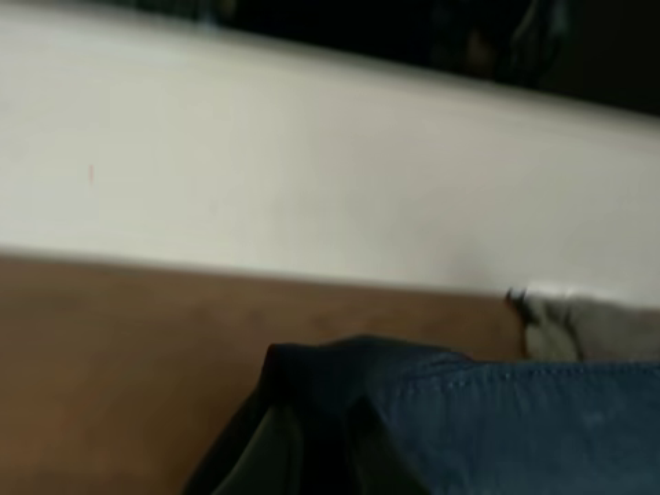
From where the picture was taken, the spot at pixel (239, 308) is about 731 mm away.
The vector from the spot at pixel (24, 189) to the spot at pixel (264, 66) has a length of 403 mm.
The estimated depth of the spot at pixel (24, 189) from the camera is 647 mm.
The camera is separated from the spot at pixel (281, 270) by 801 mm.
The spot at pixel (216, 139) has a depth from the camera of 630 mm.
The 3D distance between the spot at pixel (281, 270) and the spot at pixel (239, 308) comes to 110 mm.
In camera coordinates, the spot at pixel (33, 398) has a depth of 542 mm.
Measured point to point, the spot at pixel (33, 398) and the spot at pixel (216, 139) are 407 mm apart.
